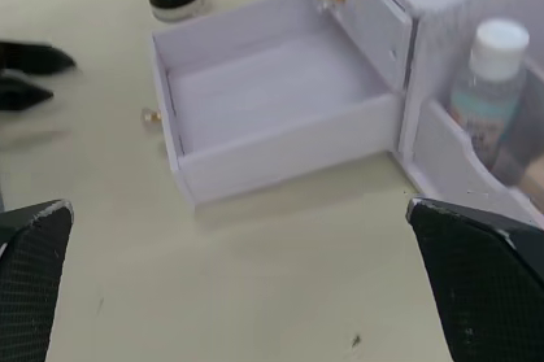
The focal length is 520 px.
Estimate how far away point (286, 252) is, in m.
0.308
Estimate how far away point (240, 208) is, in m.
0.333
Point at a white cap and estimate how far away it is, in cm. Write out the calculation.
Position in the image: (501, 42)
Edges: (490, 81), (507, 19)
Apparent size = sqrt((507 - 490)**2 + (81 - 19)**2) = 64 px
Actual size ~ 3.0 cm
Depth = focal length * actual size / apparent size = 520 * 3.0 / 64 = 24.4 cm
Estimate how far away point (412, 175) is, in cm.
30.4
